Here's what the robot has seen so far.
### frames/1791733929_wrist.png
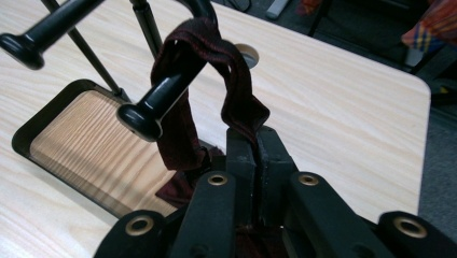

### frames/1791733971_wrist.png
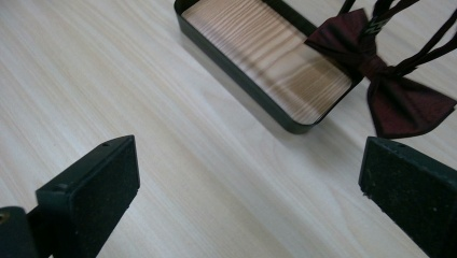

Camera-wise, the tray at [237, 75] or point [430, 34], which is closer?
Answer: the tray at [237, 75]
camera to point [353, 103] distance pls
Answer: about 251 mm
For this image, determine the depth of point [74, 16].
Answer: about 286 mm
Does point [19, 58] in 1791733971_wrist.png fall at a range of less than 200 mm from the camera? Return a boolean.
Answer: false
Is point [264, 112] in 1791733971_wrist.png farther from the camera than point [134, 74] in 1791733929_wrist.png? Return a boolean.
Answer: false
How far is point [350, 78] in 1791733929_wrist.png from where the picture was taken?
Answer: about 317 mm
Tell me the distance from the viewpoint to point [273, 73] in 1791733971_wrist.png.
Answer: about 254 mm
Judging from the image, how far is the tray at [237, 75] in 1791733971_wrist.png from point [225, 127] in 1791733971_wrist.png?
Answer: about 55 mm
